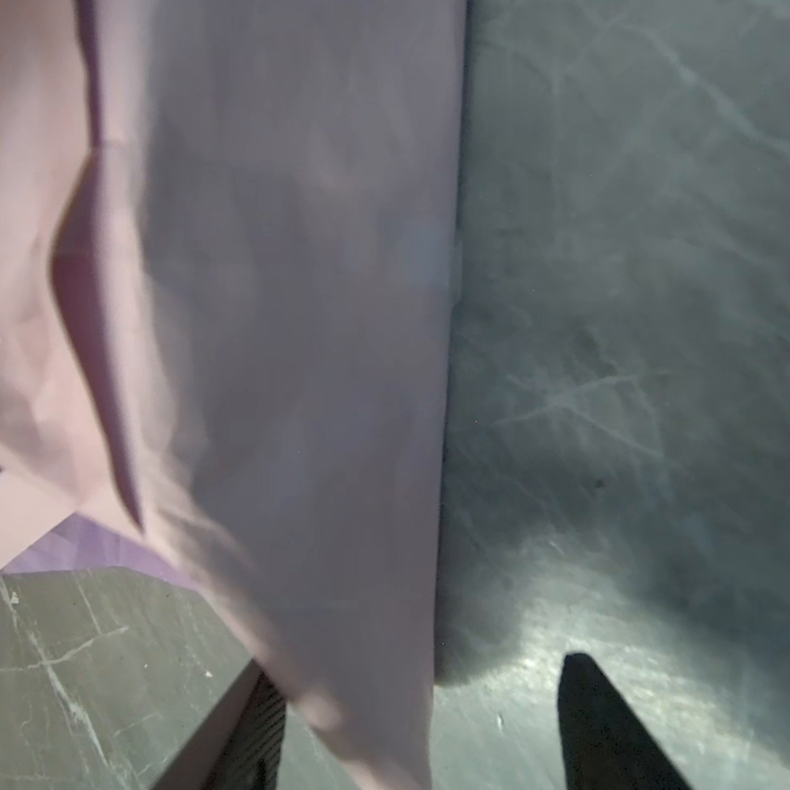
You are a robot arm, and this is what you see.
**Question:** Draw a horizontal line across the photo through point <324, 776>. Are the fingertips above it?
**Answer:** Yes.

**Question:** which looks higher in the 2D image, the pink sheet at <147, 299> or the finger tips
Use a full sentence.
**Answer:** In the 2D image, the pink sheet at <147, 299> appears higher than the finger tips.

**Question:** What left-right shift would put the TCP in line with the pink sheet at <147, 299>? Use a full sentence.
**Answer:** The horizontal offset in the image from the tool tip to the pink sheet at <147, 299> is 1.2 in to the left.

